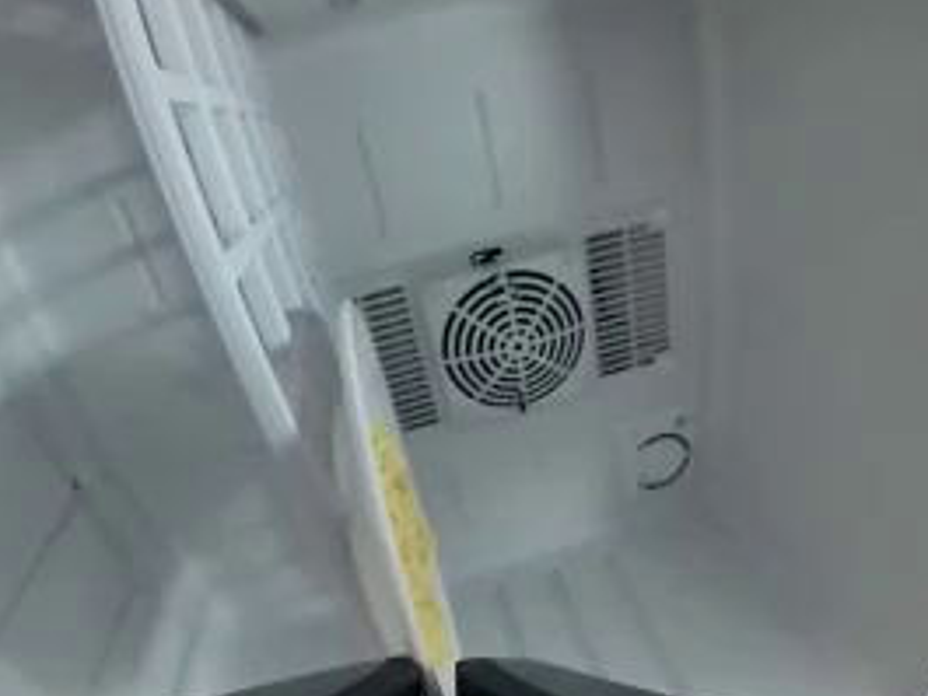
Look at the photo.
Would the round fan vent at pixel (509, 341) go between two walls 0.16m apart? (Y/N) Y
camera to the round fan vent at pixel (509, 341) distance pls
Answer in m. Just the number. 0.278
